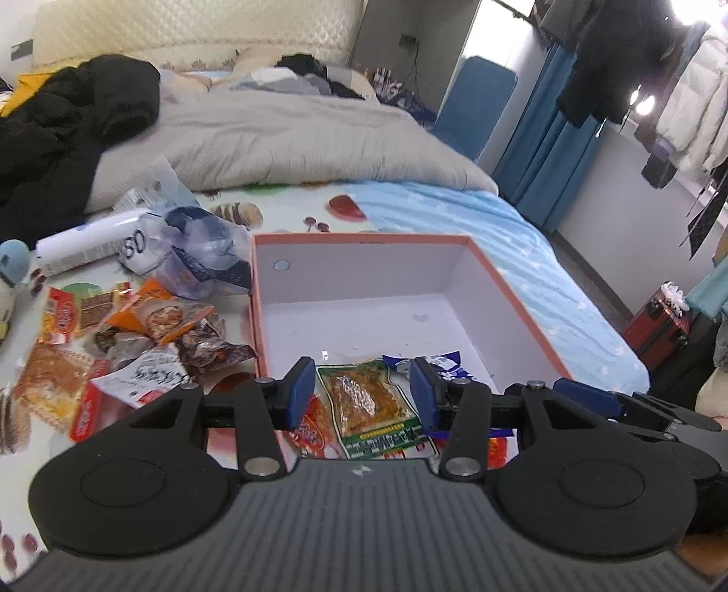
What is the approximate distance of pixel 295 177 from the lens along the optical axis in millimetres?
658

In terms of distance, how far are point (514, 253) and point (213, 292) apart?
0.613m

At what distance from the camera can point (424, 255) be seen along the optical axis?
47.1 centimetres

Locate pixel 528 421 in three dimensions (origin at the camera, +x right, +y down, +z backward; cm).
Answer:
(4.2, 3.4, -7.5)

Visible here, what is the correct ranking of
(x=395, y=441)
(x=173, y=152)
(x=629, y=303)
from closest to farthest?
(x=395, y=441)
(x=173, y=152)
(x=629, y=303)

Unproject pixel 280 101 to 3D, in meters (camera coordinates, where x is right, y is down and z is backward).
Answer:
(-0.241, -0.534, -0.859)

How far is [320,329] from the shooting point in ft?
1.432

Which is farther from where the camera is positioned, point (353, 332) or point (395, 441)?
point (353, 332)

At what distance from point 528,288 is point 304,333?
0.455m

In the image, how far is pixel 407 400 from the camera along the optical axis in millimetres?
374

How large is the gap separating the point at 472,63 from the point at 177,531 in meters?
1.912

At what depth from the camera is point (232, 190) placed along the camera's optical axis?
0.614 m

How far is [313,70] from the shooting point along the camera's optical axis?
1.247m

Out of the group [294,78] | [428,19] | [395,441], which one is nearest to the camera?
[395,441]

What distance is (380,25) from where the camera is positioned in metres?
1.531

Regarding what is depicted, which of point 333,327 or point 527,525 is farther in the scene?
point 333,327

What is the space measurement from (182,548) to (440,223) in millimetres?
722

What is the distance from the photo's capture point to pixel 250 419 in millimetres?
78

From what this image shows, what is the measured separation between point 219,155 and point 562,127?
2.061m

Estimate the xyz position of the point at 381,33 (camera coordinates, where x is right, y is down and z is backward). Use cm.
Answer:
(10.0, -146.6, -157.5)

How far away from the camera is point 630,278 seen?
166.3cm

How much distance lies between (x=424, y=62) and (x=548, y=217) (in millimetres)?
1290

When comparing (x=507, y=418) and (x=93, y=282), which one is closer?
(x=507, y=418)
